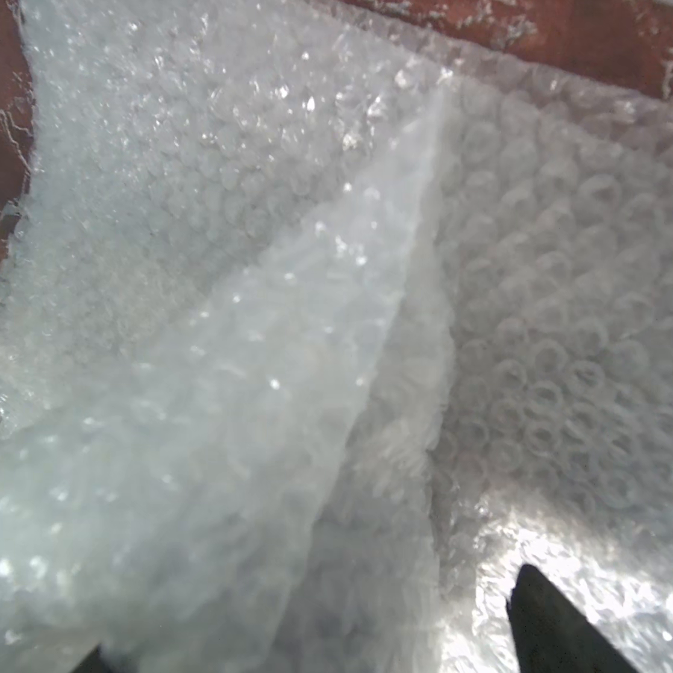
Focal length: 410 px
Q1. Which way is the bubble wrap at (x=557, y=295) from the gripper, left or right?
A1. right

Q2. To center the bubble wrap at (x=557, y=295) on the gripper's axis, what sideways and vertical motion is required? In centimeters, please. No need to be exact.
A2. right: 6 and up: 5

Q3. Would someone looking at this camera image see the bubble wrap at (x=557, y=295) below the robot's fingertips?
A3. no

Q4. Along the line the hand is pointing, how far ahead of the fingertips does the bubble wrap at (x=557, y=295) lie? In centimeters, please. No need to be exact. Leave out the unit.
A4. 5

